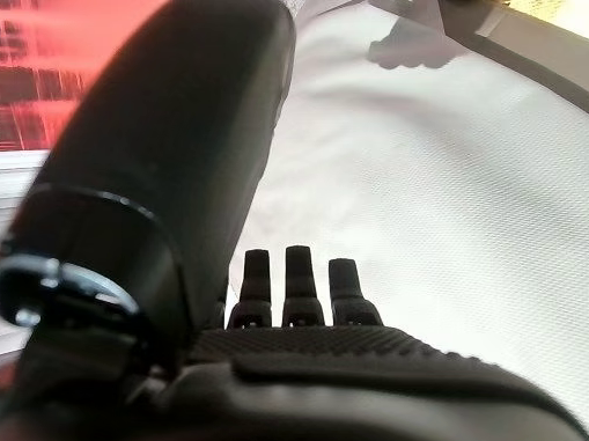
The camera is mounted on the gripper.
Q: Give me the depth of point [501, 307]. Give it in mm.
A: 326 millimetres
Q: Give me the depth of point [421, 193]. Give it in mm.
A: 397 millimetres
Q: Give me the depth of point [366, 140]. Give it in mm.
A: 458 millimetres
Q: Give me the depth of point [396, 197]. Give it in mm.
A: 414 millimetres
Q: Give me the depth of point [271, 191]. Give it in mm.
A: 611 millimetres
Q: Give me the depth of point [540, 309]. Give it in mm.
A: 310 millimetres
